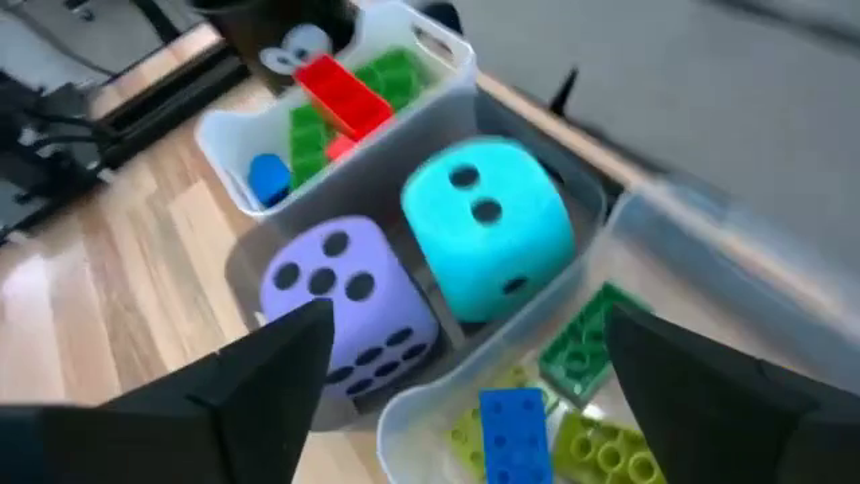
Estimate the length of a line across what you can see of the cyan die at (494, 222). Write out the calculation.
Physical span ≈ 7.7 cm
Endpoints: (425, 257), (558, 190)
Apparent span = sqrt((558 - 425)^2 + (257 - 190)^2) = 149 px
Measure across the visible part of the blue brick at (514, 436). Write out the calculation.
Physical span ≈ 3.1 cm
Endpoints: (483, 440), (546, 433)
Apparent span = sqrt((546 - 483)^2 + (440 - 433)^2) = 63 px
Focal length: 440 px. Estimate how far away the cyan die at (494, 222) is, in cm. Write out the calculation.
Distance = focal length * physical span / apparent span = 440 * 7.7 / 149 = 22.7 cm
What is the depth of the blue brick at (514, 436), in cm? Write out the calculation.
Distance = focal length * physical span / apparent span = 440 * 3.1 / 63 = 21.7 cm
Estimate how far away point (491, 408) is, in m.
0.220
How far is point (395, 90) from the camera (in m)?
0.335
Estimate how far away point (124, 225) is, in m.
0.441
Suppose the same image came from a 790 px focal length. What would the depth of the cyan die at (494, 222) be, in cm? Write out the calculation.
Distance = focal length * physical span / apparent span = 790 * 7.7 / 149 = 40.8 cm
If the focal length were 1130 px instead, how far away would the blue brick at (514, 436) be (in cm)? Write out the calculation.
Distance = focal length * physical span / apparent span = 1130 * 3.1 / 63 = 55.6 cm
